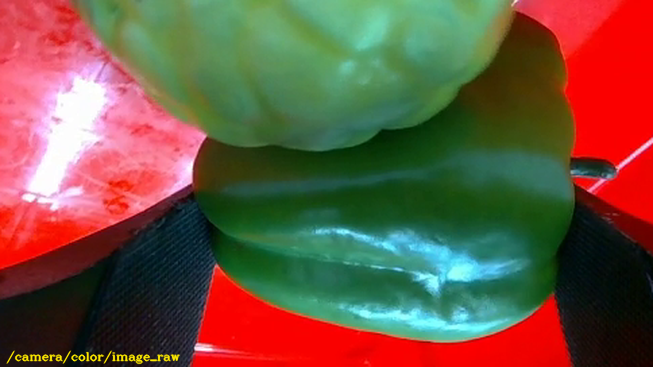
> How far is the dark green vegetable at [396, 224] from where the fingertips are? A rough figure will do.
5 centimeters
